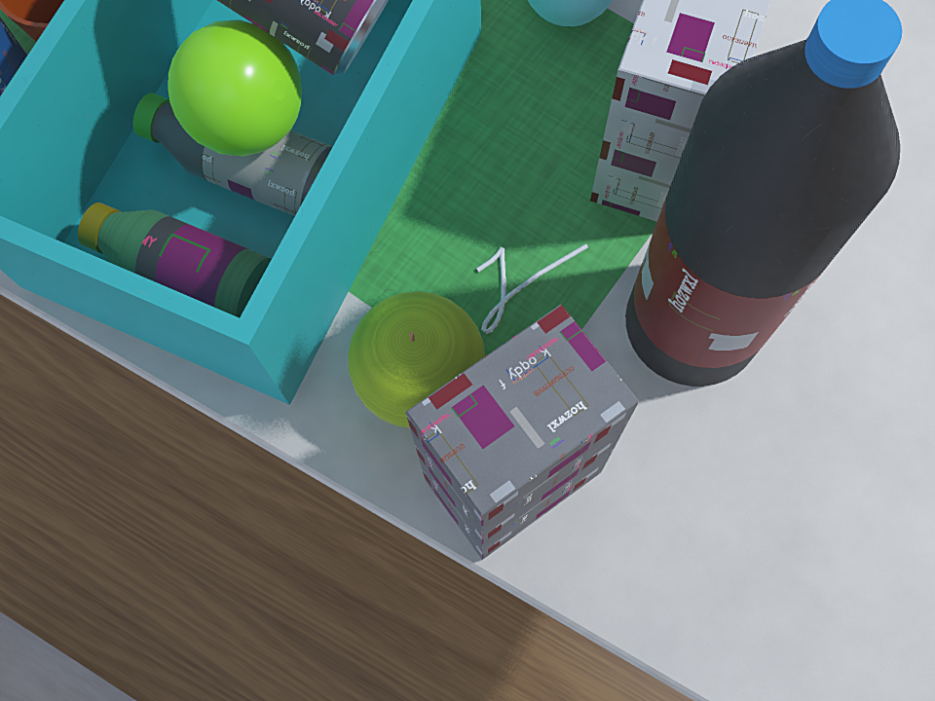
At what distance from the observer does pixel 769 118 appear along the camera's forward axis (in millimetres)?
407

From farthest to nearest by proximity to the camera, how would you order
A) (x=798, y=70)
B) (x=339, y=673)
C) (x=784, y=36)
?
(x=339, y=673) > (x=784, y=36) > (x=798, y=70)

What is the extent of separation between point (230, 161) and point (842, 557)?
44.9 centimetres

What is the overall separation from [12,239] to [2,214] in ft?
0.213

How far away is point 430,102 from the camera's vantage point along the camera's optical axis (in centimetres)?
68.4

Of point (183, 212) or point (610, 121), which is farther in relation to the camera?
point (183, 212)

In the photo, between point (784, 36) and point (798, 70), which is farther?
point (784, 36)

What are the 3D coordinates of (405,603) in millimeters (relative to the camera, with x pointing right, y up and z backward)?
(-86, -353, -1438)

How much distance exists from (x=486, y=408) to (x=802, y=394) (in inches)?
10.46

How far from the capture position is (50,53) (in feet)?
1.955

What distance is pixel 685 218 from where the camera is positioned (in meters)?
0.484

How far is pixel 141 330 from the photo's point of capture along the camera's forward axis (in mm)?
635

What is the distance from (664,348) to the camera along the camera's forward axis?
611mm

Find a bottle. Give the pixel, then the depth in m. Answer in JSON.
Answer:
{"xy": [766, 194], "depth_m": 0.424}

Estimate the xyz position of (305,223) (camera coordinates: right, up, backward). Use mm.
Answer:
(-88, 69, -559)

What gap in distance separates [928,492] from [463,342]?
0.300 meters

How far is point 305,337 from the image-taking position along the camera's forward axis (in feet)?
2.055

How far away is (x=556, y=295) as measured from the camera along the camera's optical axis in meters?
0.672
